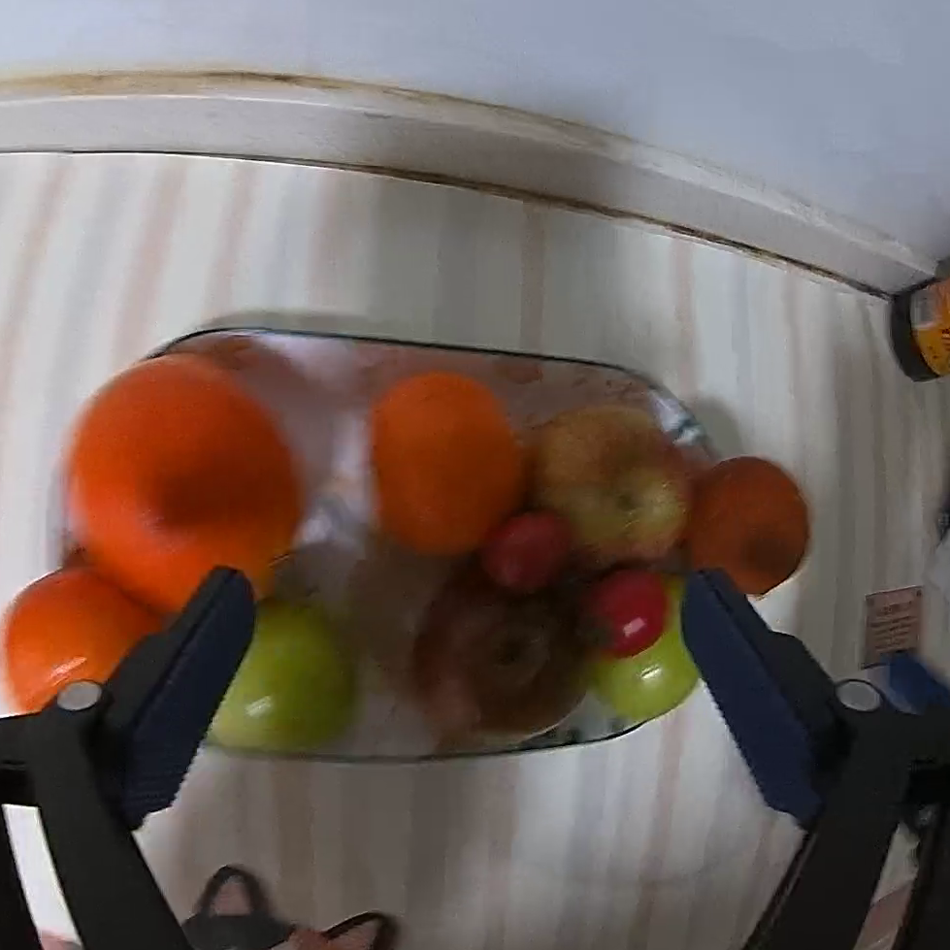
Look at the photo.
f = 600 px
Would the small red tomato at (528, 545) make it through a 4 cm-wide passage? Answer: Yes.
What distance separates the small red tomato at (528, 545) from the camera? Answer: About 17.9 cm.
